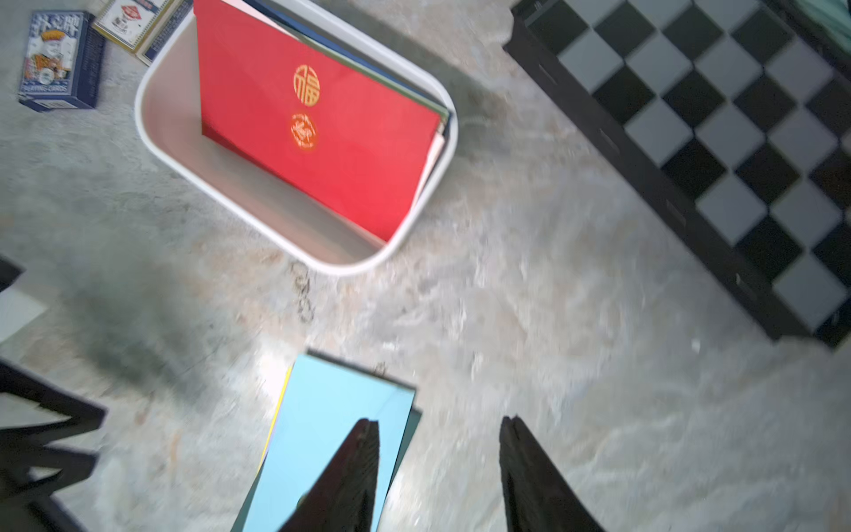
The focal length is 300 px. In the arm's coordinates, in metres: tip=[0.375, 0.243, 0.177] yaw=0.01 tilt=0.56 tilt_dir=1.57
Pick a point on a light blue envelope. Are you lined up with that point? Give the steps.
Light blue envelope: at (332, 394)
Spot straight below the gripper: (433, 341)
Error right in the picture: about -0.092 m
Error up in the picture: about -0.044 m
Picture right, in the arm's axes = (cos(yaw), sin(yaw)) = (cos(0.01), sin(0.01)) = (1.000, 0.010)
Picture up, in the arm's axes = (-sin(yaw), cos(yaw)) = (-0.010, 1.000)
Move = error right * picture right + error up * picture up = -0.092 * (1.000, 0.010) + (-0.044) * (-0.010, 1.000) = (-0.092, -0.045) m
Goal = tip + move = (0.375, 0.243) + (-0.092, -0.045) = (0.283, 0.198) m
Length of the move = sqrt((-0.092)^2 + (-0.045)^2) = 0.102 m
Lined up (within 0.02 m)? 0.102 >= 0.02, so no
